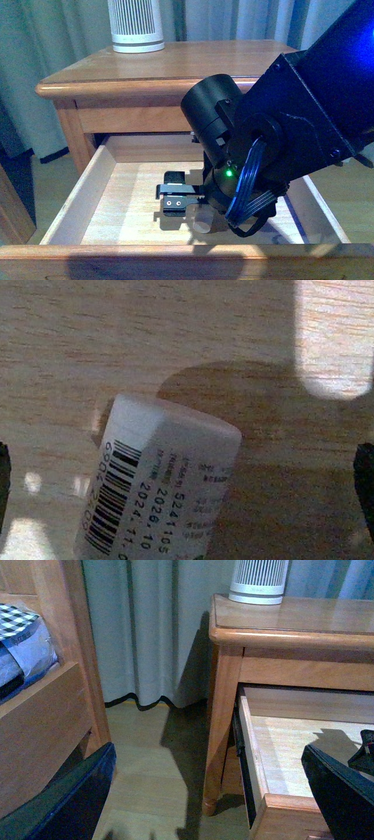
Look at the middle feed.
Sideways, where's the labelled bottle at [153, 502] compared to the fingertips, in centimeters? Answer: Should be 0.6 centimeters to the left.
